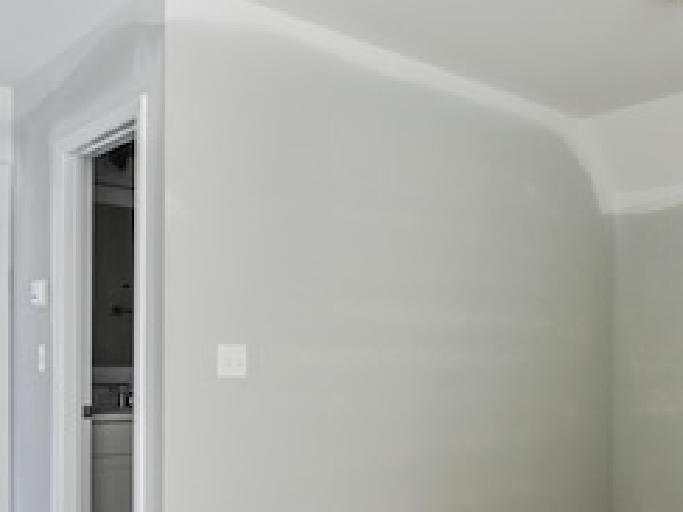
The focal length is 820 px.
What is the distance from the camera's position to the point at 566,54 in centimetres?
359

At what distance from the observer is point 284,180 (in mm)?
3196

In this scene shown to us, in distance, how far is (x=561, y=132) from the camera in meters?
4.38

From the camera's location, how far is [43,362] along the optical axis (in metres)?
3.72

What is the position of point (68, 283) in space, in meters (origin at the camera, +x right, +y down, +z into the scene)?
(-1.17, 0.14, 3.61)

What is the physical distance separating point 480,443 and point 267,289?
1.36 metres

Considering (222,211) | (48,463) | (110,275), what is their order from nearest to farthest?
1. (222,211)
2. (48,463)
3. (110,275)

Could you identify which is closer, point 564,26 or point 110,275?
point 564,26

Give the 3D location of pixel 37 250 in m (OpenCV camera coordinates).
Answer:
(-1.39, 0.00, 3.88)

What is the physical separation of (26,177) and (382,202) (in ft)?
5.74

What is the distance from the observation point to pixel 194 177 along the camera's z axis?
9.69ft

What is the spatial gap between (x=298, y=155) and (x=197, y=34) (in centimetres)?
55

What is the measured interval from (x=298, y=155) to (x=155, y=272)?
747mm

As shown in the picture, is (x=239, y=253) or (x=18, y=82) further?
(x=18, y=82)

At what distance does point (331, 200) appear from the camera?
3.34m

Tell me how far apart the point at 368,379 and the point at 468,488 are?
0.80m

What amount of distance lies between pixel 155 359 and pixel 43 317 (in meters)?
1.17

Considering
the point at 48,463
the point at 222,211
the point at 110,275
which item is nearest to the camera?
the point at 222,211

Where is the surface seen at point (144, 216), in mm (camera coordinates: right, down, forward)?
(-692, -120, 2981)

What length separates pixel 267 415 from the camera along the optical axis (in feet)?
9.92

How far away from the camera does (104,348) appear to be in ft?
13.7

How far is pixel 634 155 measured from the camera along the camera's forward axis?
439cm

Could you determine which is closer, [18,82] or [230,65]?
[230,65]
